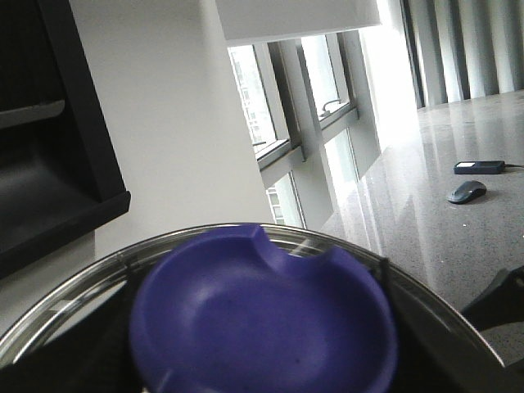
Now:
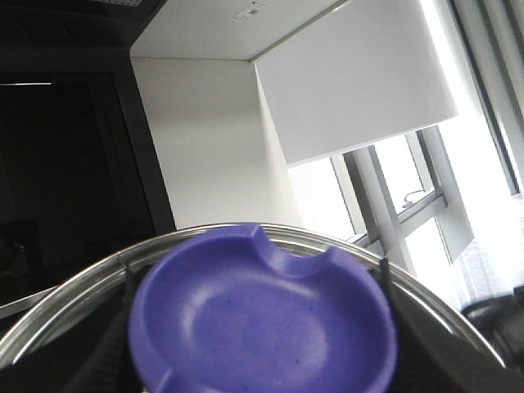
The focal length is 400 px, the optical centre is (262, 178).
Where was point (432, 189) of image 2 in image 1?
[348, 100]
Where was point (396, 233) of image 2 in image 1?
[317, 140]
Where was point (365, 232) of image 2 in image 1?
[287, 137]
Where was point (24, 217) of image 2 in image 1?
out of view
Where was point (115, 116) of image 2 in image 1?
out of view
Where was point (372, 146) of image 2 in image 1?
[301, 44]
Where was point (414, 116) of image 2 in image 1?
[344, 15]
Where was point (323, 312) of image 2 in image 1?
moved
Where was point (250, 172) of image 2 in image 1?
[182, 30]
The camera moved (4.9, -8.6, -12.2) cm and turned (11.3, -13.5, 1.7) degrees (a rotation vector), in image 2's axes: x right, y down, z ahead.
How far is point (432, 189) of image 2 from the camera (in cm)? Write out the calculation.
Same point in image 1: (348, 100)
Lens distortion: small
Corrected for the turn = (348, 100) rotated by (-11.3, 13.5, -1.7) degrees = (450, 173)
Disparity in x = 450 − 432 = 18 px
Pixels from centre = 450 − 262 = 188 px
Depth = (focal length × move right − pixels from centre × move ahead) / disparity = (400 × 4.9 − 188 × (-12.2)) / 18 = (1960 − (-2293.6)) / 18 = 4253.6 / 18 = 236.3 cm
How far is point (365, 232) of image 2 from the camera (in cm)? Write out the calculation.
Same point in image 1: (287, 137)
Lens distortion: small
Corrected for the turn = (287, 137) rotated by (-11.3, 13.5, -1.7) degrees = (385, 214)
Disparity in x = 385 − 365 = 20 px
Pixels from centre = 385 − 262 = 123 px
Depth = (focal length × move right − pixels from centre × move ahead) / disparity = (400 × 4.9 − 123 × (-12.2)) / 20 = (1960 − (-1500.6)) / 20 = 3460.6 / 20 = 173.0 cm
